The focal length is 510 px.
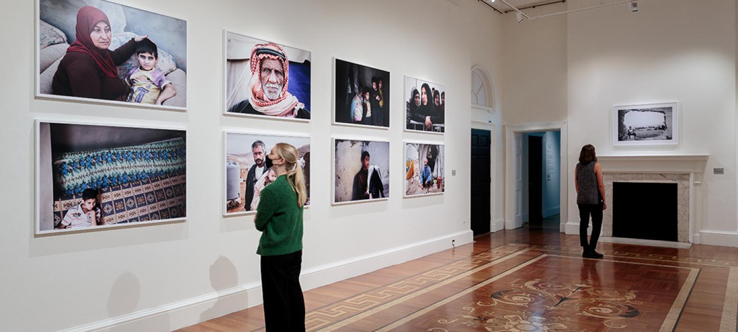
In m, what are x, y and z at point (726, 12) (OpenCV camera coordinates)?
(6.27, -2.68, 9.02)

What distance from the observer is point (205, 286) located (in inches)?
188

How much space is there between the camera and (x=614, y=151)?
10055mm

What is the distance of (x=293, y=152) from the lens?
3.69 metres

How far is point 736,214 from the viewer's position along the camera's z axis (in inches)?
355

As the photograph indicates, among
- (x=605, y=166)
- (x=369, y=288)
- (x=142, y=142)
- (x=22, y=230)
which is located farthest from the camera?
(x=605, y=166)

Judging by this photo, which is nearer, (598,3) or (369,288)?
(369,288)

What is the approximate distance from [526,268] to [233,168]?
4.28 meters

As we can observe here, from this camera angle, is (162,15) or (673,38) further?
(673,38)

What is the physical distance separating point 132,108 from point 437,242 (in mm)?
5521

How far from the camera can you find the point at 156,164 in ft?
14.3

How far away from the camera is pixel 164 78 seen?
4438 mm

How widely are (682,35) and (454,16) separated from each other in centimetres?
426

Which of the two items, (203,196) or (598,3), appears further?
(598,3)

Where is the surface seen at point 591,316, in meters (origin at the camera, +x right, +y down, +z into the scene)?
(2.07, 1.40, 4.79)

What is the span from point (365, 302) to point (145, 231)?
2.27 metres

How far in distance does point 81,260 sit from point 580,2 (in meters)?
9.96

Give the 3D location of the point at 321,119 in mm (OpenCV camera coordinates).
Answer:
(-567, -546, 6094)

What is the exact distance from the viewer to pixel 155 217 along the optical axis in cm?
435

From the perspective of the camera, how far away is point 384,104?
23.7 feet

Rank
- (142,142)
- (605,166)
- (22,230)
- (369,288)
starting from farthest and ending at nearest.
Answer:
(605,166) > (369,288) > (142,142) > (22,230)

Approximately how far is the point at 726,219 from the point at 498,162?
432cm

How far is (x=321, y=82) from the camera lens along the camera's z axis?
6.11 meters
